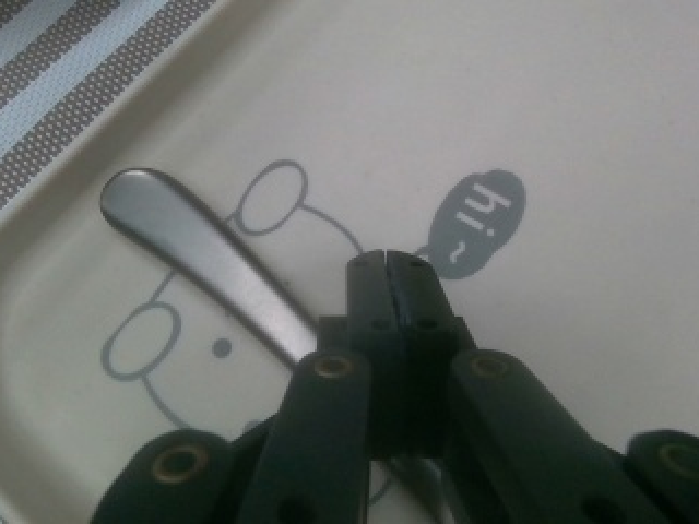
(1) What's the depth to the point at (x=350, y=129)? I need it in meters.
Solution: Around 0.124 metres.
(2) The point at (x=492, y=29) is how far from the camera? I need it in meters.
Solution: Around 0.130 metres.
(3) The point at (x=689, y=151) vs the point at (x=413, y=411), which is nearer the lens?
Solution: The point at (x=413, y=411).
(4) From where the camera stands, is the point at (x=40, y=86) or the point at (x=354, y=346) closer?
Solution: The point at (x=354, y=346).
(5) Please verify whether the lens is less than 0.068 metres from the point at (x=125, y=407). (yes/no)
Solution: No.
